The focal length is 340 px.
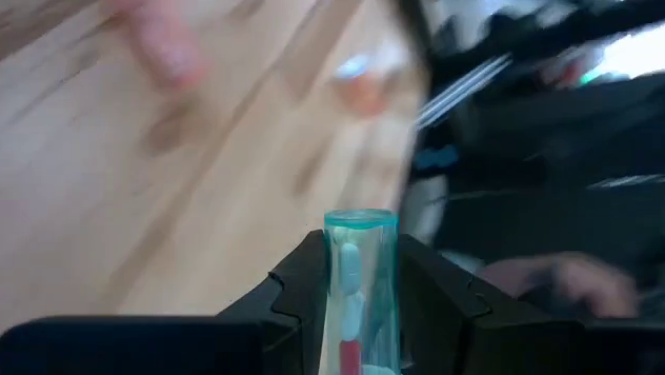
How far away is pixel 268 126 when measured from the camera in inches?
10.02

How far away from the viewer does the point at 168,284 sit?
0.597ft

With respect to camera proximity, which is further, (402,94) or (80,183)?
(402,94)

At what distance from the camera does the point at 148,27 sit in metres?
0.183

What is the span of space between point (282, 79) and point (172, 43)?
0.092 m

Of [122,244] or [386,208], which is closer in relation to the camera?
[122,244]

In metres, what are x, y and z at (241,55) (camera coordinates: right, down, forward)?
(-0.064, -0.093, 0.239)

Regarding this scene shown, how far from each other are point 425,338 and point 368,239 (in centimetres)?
2.8

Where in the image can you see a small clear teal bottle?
(358, 274)

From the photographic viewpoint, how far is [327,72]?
1.064 feet

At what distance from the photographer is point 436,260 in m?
0.084

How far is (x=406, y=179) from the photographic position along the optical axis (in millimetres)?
449

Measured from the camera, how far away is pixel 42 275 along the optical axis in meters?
0.140

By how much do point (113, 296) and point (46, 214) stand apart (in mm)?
47

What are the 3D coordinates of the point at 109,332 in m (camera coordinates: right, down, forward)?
(-0.022, 0.015, 0.034)

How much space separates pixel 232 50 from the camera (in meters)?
0.233

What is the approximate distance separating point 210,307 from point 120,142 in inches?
4.09

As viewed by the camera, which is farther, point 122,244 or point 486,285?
point 122,244
